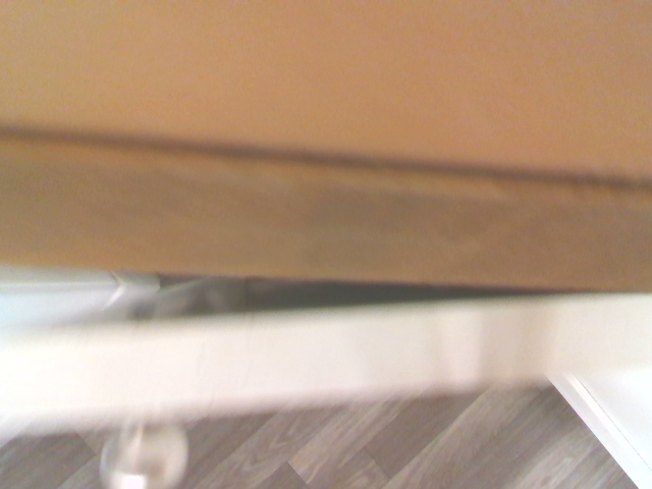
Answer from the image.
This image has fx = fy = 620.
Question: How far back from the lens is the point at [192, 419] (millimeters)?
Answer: It's roughly 908 millimeters from the lens.

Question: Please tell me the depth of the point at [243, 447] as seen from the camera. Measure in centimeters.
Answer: It's 91.7 centimeters away.

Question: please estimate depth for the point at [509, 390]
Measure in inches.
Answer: It's about 38.3 inches away.

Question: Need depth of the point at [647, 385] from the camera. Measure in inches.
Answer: Its depth is about 24.8 inches.

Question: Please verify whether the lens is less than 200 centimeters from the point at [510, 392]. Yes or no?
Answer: Yes.

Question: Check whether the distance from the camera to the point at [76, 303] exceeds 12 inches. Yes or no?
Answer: Yes.

